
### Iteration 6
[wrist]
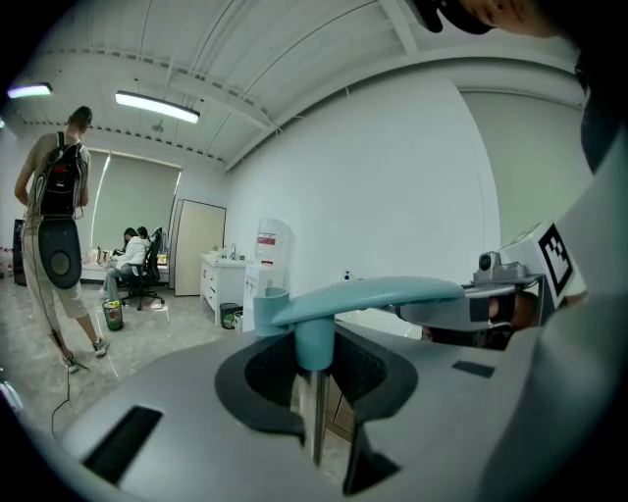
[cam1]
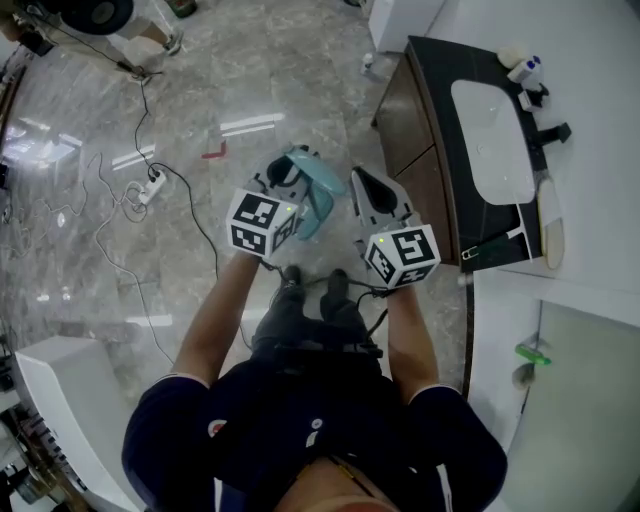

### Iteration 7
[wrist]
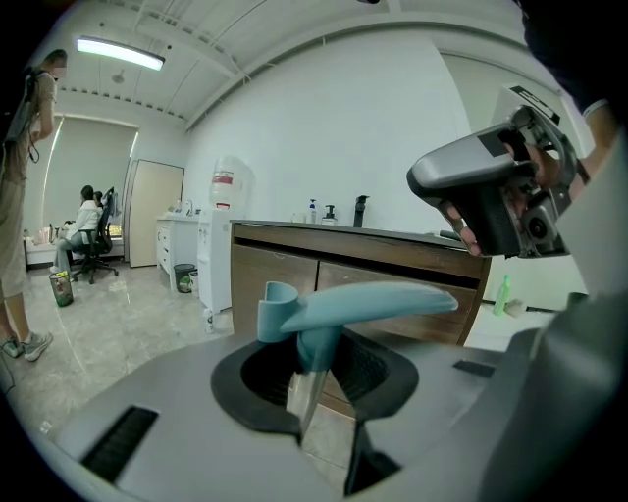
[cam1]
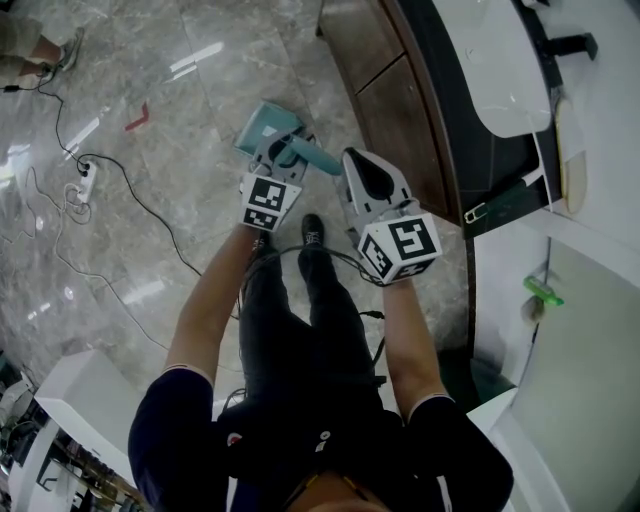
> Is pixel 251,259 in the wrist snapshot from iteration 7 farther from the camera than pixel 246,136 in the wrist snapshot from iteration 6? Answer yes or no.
No.
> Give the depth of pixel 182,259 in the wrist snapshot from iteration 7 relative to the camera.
Around 1.34 m.
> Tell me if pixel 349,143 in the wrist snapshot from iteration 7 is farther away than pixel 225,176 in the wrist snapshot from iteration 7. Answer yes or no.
No.
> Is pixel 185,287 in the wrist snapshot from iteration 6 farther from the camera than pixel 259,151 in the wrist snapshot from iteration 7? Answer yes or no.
Yes.
